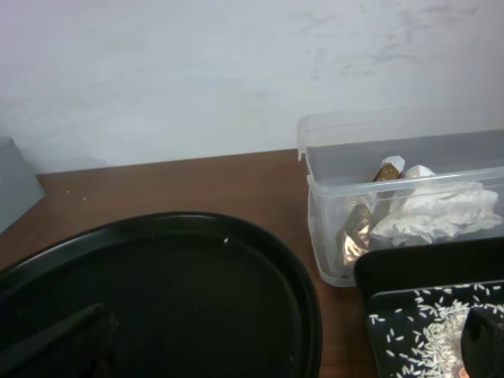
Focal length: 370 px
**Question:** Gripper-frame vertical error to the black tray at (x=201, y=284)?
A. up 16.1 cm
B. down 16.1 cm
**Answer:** B. down 16.1 cm

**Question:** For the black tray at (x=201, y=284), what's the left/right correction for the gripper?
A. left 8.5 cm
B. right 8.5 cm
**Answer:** A. left 8.5 cm

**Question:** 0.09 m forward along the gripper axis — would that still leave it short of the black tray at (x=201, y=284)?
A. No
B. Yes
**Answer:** B. Yes

